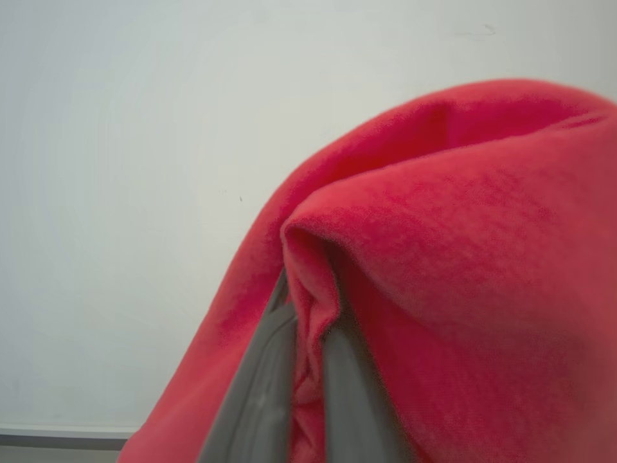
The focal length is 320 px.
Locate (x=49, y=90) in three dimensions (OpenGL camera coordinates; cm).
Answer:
(-47.3, 25.7, -59.0)

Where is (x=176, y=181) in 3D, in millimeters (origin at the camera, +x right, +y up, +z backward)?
(-248, 94, -606)

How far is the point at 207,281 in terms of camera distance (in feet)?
2.110

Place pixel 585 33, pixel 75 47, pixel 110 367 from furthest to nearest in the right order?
pixel 110 367 → pixel 75 47 → pixel 585 33

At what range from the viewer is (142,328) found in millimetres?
682

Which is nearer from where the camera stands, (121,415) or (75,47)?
(75,47)

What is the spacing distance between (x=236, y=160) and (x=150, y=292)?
0.334 m

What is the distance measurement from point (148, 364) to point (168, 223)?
1.112ft

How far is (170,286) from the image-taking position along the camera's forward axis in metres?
0.654

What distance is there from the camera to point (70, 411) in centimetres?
75.1

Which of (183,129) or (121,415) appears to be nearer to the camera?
(183,129)

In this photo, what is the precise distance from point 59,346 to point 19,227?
0.281 meters

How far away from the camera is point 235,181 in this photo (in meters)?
0.597

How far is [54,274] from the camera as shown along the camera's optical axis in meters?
0.675

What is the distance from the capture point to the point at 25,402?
2.498 feet

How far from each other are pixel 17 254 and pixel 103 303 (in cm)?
21.1

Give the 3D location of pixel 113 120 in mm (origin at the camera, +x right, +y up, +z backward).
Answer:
(-355, 201, -592)

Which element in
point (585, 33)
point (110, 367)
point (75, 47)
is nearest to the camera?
point (585, 33)

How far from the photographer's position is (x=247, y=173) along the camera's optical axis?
592 mm

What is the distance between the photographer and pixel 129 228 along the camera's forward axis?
25.02 inches

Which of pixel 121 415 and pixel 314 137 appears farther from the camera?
pixel 121 415

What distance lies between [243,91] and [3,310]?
74.3cm

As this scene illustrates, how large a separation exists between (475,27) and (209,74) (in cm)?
44.7
